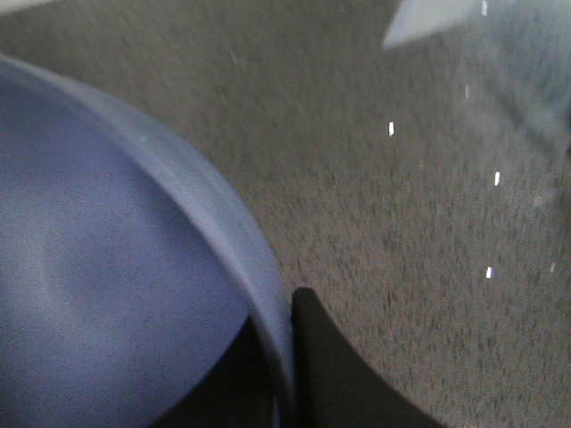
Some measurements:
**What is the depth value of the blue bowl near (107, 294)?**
14.7 centimeters

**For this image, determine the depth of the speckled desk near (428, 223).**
32.0 centimeters

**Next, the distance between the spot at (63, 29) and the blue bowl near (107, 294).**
29.5 centimeters

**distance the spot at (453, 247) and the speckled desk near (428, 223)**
2.4 centimeters

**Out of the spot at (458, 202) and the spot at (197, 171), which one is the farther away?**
the spot at (458, 202)

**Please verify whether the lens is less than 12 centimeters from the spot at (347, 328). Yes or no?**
no

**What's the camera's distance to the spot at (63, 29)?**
35.5 centimeters

